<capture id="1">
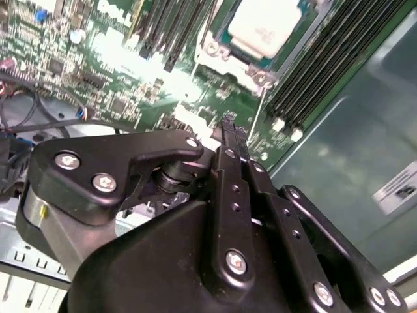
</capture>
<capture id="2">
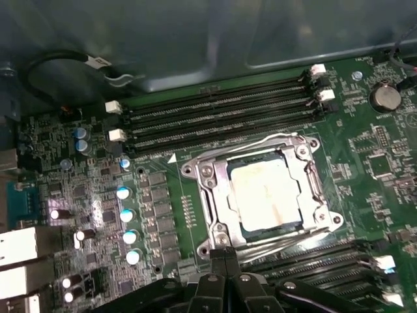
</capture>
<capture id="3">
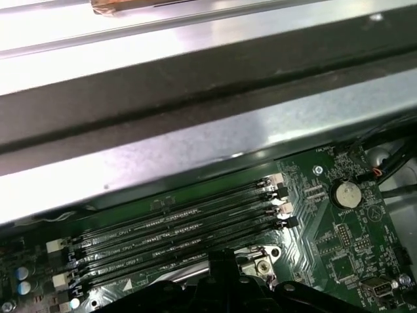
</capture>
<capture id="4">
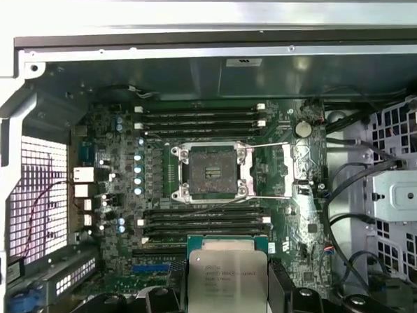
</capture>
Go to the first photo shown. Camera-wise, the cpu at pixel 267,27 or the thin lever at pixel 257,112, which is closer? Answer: The cpu is in front.
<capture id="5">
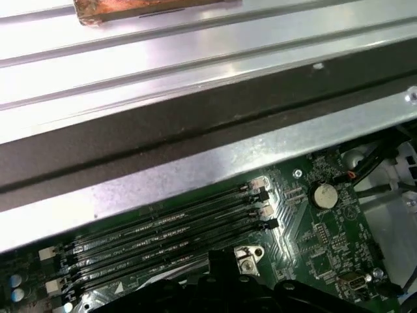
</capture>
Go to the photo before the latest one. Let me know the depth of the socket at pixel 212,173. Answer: The depth is 13 inches.
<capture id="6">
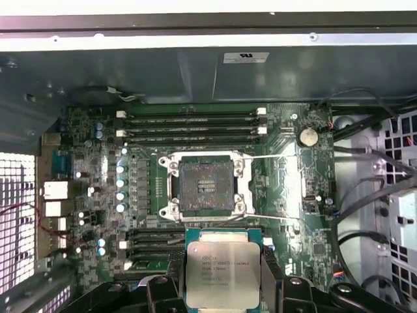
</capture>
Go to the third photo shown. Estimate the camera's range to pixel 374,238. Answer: It's roughly 8 inches from the lens.
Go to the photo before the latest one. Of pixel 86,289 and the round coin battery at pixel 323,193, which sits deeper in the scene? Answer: Looks like the round coin battery at pixel 323,193.
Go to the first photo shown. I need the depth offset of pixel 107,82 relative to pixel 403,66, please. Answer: 2 inches farther.
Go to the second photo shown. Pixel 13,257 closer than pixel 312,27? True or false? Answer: true
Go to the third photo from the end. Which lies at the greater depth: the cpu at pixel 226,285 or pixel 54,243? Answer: Pixel 54,243 is farther.
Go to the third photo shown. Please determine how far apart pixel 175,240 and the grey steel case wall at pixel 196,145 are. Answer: Roughly 6 inches in a straight line.
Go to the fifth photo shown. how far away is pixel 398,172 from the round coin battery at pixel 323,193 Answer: Roughly 4 inches in a straight line.
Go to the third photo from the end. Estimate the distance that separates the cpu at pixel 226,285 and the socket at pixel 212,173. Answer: Estimated: 8 inches.
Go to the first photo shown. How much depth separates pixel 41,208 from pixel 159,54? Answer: It's 5 inches farther away.
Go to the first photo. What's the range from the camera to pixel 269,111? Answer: About 9 inches from the camera.
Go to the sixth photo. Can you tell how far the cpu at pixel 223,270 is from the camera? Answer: Close to 6 inches.
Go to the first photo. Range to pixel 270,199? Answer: 4 inches, roughly.
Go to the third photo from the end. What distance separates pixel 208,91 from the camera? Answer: Around 13 inches.
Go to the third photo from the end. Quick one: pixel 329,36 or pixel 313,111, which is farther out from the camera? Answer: I'd go with pixel 313,111.
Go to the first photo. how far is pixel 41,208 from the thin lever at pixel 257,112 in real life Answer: Roughly 8 inches in a straight line.
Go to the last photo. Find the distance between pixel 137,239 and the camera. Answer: Close to 11 inches.
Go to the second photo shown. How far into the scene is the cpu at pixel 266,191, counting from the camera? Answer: 7 inches.
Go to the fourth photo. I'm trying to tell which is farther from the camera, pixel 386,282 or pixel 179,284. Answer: Pixel 386,282 is farther.
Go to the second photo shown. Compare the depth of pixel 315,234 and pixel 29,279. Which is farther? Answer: Pixel 315,234 is deeper.
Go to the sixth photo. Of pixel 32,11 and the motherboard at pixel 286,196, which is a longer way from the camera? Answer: That's the motherboard at pixel 286,196.
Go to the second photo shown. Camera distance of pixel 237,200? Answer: Around 7 inches.
